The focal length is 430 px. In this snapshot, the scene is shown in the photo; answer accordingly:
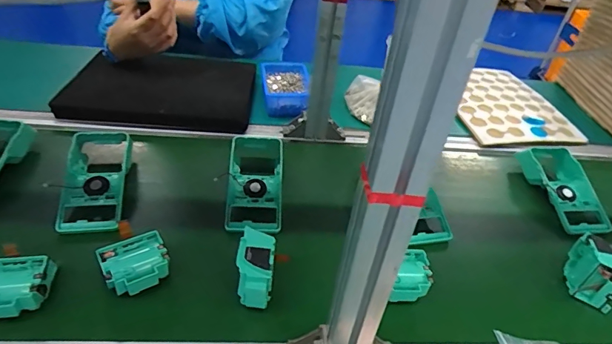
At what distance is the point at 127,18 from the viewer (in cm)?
91.2

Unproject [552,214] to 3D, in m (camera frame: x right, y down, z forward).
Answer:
(0.414, 0.072, 0.727)

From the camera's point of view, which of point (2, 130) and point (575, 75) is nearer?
point (2, 130)

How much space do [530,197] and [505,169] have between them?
7.1cm

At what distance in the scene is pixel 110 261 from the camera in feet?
1.741

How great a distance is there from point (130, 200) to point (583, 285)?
0.657 metres

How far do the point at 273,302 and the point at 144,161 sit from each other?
37.2cm

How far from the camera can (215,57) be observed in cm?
112.3

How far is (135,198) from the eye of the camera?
689 millimetres

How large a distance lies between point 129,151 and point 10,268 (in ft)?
0.935

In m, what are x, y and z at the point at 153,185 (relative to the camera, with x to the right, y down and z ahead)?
(-0.254, 0.023, 0.721)

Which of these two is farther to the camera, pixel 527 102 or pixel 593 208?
pixel 527 102

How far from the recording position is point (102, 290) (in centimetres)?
53.3

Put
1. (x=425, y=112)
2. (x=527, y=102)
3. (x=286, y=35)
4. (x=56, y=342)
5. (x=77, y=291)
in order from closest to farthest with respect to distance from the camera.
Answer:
(x=425, y=112) → (x=56, y=342) → (x=77, y=291) → (x=527, y=102) → (x=286, y=35)

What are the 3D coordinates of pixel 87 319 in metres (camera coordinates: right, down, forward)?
(-0.254, 0.172, 0.503)

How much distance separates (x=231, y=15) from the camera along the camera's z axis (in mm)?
1045

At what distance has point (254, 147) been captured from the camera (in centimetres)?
76.0

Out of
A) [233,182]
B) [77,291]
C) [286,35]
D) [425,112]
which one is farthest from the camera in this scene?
[286,35]

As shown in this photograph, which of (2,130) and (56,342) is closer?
(56,342)

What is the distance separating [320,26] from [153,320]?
1.648 ft

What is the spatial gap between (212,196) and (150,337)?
0.845 ft

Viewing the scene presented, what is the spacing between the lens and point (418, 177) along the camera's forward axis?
301mm

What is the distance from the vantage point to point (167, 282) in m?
0.563
